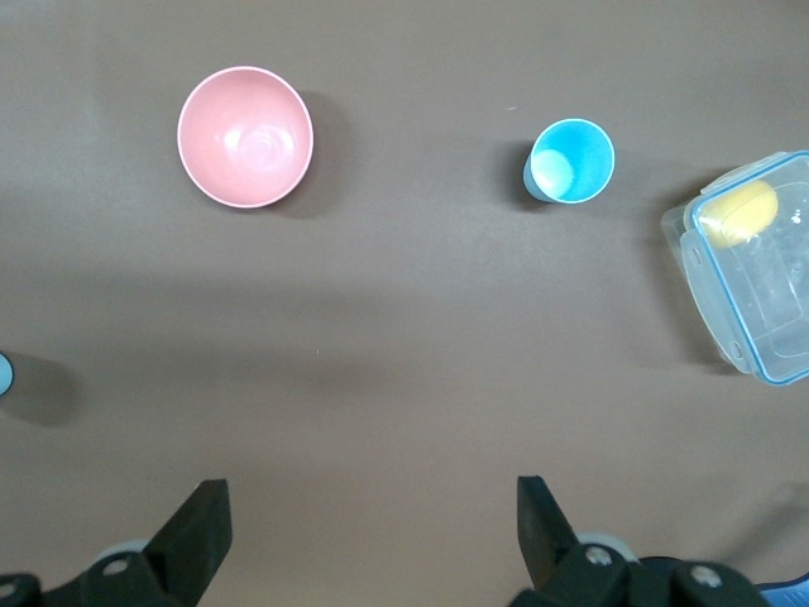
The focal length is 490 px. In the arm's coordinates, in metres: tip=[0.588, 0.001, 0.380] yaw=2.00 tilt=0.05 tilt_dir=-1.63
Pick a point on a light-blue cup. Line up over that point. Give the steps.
Light-blue cup: pixel (569, 170)
Where the gripper would land: (409, 327)
Gap right in the picture ≈ 0.171 m
Gap up in the picture ≈ 0.167 m
Picture right, in the arm's axes = (cos(yaw), sin(yaw)) = (cos(2.00), sin(2.00)) = (-0.416, 0.909)
Picture up, in the arm's axes = (-sin(yaw), cos(yaw)) = (-0.909, -0.416)
Move = gap right * picture right + gap up * picture up = 0.171 * (-0.416, 0.909) + 0.167 * (-0.909, -0.416) = (-0.223, 0.086) m
Target = tip + move = (0.588, 0.001) + (-0.223, 0.086) = (0.365, 0.087) m
Length of the move = sqrt((-0.223)^2 + 0.086^2) = 0.239 m
Lined up before the move (within 0.02 m)? 0.239 >= 0.02, so no
